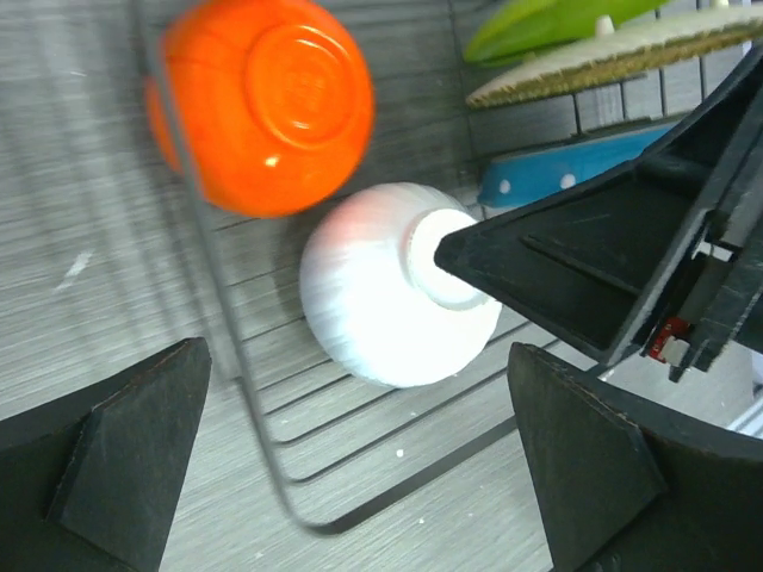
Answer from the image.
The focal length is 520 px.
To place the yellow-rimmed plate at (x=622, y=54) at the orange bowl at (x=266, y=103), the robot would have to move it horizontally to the left in the image.
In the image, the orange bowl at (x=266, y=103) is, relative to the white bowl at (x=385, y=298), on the left.
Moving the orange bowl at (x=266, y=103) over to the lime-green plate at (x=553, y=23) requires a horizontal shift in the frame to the right.
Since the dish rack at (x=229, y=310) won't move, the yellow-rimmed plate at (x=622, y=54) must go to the left in the image to meet it.
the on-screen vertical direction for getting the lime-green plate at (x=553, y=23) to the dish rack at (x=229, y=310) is down
